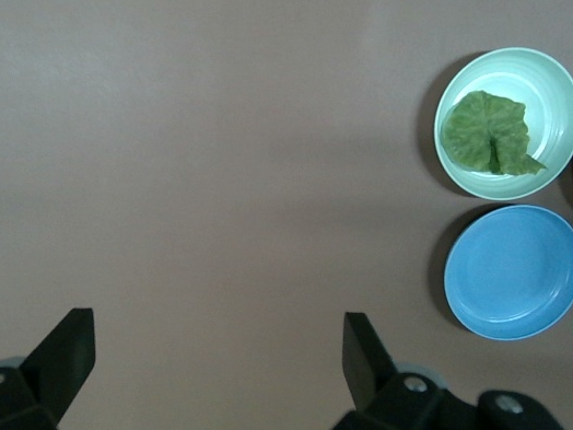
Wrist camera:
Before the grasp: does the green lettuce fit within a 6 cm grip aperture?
No.

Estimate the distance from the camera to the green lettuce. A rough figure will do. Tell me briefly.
Around 57 cm.

